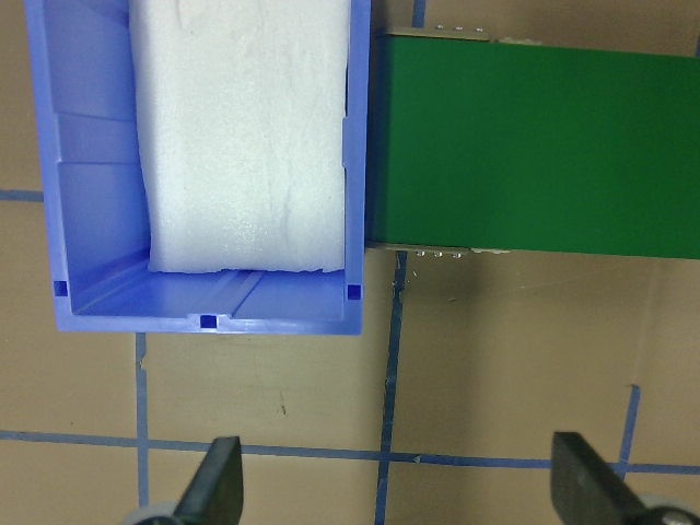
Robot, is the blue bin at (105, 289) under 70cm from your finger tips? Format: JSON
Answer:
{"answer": true}
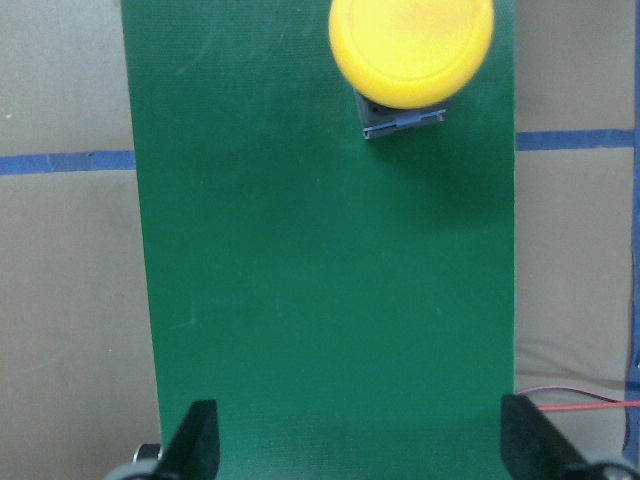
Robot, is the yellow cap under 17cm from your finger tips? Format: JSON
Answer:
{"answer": true}
